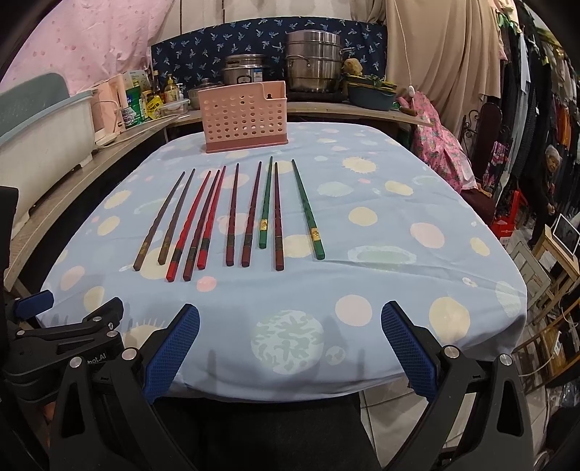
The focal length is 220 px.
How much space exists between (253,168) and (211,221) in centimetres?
15.3

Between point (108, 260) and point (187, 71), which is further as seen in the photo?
point (187, 71)

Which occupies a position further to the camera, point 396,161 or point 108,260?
point 396,161

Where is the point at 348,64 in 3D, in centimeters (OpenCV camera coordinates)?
(28.6, -89.8, 83.5)

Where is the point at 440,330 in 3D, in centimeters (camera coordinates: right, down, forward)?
(12.0, 7.0, 14.2)

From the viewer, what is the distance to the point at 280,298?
0.580ft

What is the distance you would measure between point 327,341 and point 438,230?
19.8 centimetres

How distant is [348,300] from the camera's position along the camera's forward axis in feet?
0.565

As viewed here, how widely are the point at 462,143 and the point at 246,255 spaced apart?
1571mm

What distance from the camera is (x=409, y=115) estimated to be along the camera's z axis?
83.7 cm

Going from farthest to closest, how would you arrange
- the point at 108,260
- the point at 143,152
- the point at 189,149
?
1. the point at 143,152
2. the point at 189,149
3. the point at 108,260

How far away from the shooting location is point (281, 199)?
28.6cm

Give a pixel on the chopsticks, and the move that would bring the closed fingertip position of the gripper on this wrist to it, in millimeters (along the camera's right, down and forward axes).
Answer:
(232, 217), offset (-70, -66, 125)

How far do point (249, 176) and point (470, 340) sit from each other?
358 millimetres

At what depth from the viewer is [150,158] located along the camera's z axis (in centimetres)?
47.4

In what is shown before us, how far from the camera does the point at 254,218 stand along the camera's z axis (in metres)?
0.257

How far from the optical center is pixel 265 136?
44.4 cm

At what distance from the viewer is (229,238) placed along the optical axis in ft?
0.736
